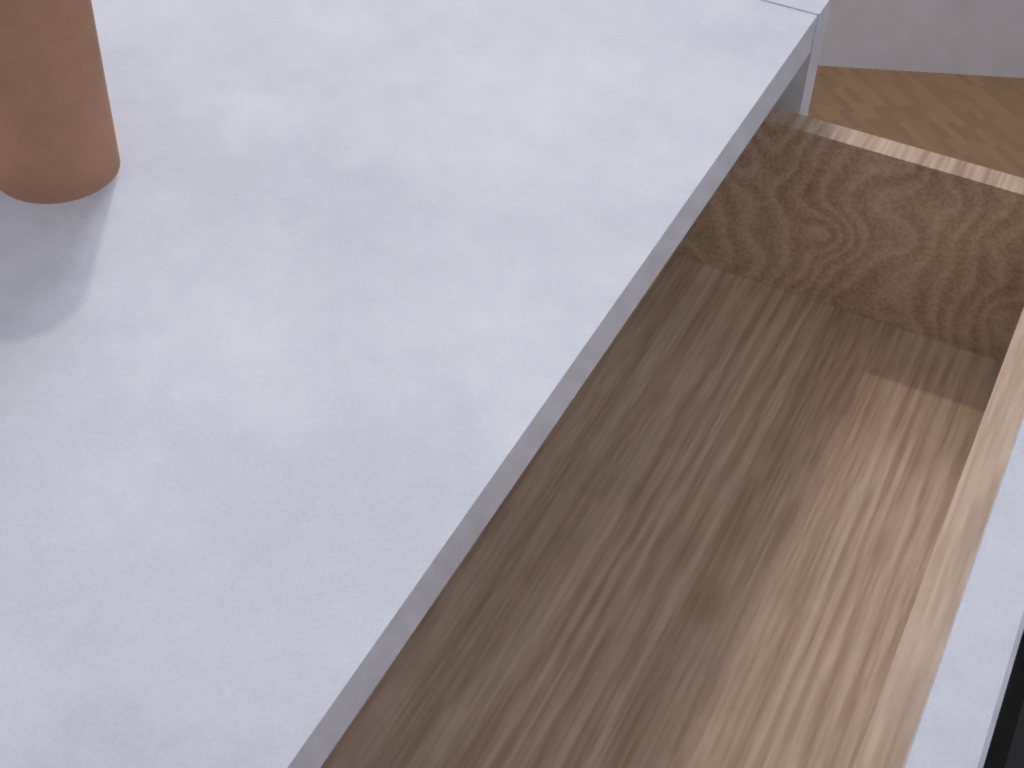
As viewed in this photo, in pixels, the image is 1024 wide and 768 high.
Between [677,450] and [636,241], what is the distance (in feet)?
0.293

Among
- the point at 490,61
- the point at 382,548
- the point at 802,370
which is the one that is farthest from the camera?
the point at 802,370

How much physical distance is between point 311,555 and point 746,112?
0.178 m

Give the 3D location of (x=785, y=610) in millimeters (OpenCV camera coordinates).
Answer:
(68, 57, 359)

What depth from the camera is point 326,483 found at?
269 millimetres

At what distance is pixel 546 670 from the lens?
34.3 cm

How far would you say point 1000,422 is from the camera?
32.7cm

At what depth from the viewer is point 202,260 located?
1.036 ft

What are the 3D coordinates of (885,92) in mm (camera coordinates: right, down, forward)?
(730, -570, 2806)

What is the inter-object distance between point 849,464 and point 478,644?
0.120 meters

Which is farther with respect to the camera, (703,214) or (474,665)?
(703,214)

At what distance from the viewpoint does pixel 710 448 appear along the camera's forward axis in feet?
1.308

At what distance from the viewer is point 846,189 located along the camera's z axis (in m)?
0.417

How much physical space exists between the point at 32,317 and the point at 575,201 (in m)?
0.124

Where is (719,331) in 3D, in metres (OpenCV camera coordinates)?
(0.063, -0.016, 0.435)

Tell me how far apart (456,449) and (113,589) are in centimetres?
6.9

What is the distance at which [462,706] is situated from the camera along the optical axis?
33.5cm

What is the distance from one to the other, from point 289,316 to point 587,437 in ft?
0.400

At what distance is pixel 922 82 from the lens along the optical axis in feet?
9.312

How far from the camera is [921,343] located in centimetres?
43.4

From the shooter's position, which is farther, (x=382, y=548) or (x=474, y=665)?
(x=474, y=665)

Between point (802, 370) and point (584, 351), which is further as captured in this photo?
point (802, 370)

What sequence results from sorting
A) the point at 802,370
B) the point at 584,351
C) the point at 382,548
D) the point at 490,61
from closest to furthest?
the point at 382,548
the point at 584,351
the point at 490,61
the point at 802,370
